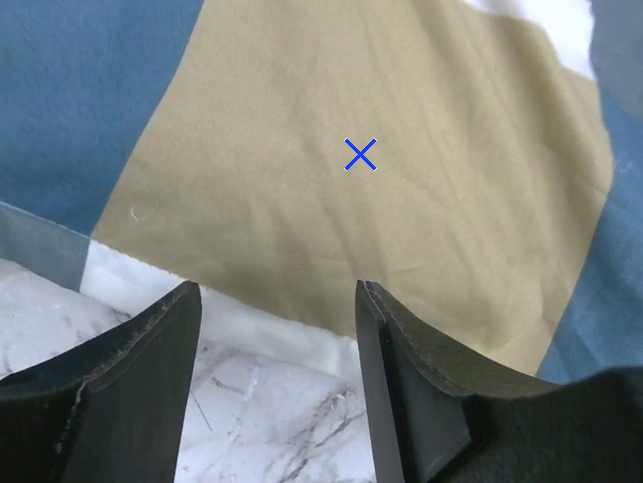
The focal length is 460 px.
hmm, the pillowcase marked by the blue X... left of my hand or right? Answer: right
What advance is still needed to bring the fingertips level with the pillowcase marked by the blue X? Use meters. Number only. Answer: 0.058
